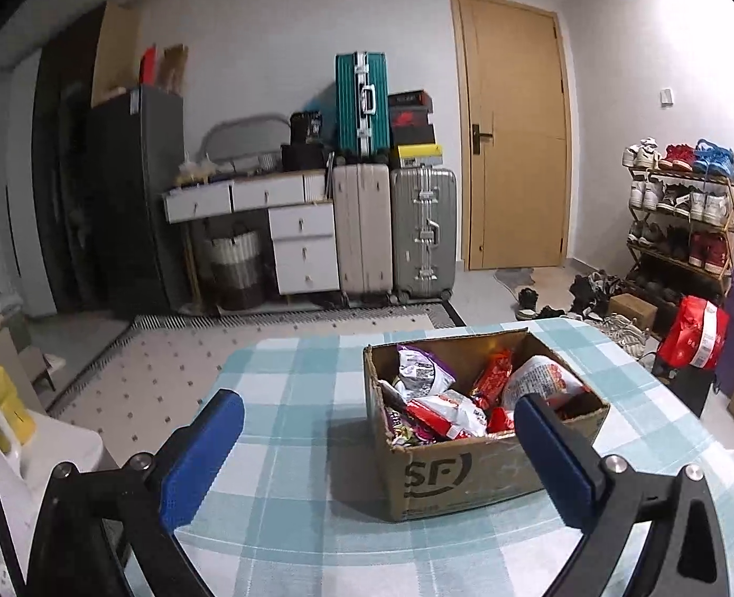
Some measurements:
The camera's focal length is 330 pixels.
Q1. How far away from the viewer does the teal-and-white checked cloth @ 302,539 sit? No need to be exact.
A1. 0.3 m

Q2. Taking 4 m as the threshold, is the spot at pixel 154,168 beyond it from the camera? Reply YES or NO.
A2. NO

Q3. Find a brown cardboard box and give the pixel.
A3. 456,475

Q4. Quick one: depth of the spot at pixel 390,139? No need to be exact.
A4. 1.8 m

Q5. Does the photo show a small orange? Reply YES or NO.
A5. NO

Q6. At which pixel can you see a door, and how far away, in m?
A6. 514,142, 2.2 m

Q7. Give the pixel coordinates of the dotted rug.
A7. 175,359

